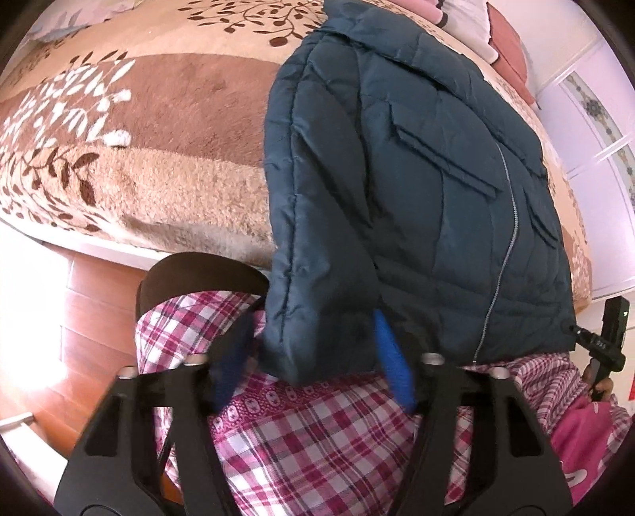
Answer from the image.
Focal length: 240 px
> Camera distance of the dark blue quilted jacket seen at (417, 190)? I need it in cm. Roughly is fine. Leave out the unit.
17
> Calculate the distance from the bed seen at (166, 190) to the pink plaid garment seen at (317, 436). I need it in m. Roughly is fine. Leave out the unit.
0.18
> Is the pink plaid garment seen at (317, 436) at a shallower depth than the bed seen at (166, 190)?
Yes
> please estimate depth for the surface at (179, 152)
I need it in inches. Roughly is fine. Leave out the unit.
6
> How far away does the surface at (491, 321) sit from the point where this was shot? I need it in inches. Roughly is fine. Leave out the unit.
8
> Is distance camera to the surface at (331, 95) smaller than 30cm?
Yes
